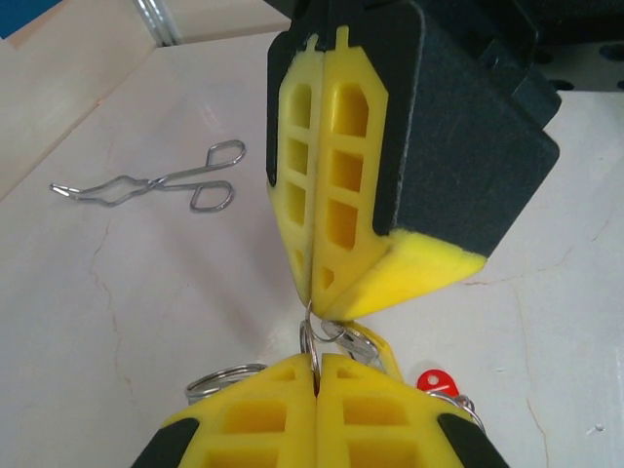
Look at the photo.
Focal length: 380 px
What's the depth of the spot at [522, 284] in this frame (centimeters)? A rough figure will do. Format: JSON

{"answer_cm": 25}

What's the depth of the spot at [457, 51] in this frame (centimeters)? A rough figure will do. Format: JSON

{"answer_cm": 6}

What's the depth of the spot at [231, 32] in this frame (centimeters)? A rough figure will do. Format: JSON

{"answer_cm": 71}

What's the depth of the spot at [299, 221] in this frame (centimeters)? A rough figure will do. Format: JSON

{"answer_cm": 10}

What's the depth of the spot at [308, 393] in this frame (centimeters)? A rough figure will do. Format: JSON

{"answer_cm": 7}

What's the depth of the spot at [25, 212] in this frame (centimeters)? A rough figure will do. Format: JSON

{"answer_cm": 47}

